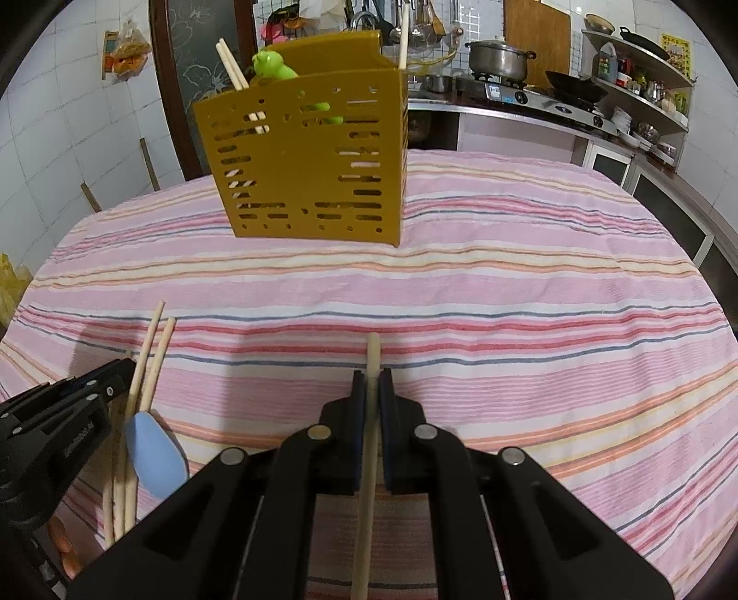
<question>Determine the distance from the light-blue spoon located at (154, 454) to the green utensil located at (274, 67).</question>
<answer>23.2 centimeters.</answer>
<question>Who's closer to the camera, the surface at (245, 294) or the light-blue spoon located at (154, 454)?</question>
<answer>The light-blue spoon located at (154, 454).</answer>
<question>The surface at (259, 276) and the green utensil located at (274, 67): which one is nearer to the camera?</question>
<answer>The green utensil located at (274, 67).</answer>
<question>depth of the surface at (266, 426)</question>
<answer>12.0 centimeters.</answer>
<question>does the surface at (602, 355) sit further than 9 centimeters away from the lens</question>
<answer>Yes.</answer>
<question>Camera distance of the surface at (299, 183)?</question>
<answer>18.8 centimeters.</answer>
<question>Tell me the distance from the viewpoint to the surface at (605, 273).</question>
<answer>17.5 centimeters.</answer>
